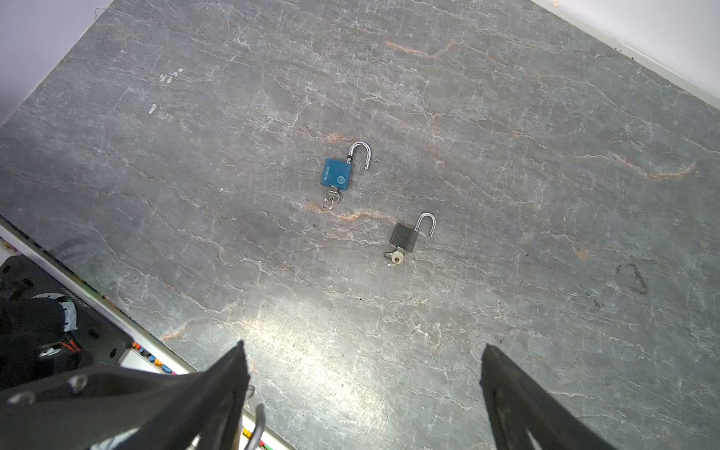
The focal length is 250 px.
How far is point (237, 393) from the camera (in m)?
0.095
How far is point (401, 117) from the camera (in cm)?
37.8
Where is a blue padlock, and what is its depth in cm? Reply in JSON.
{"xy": [336, 171], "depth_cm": 34.9}
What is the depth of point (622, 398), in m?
0.324
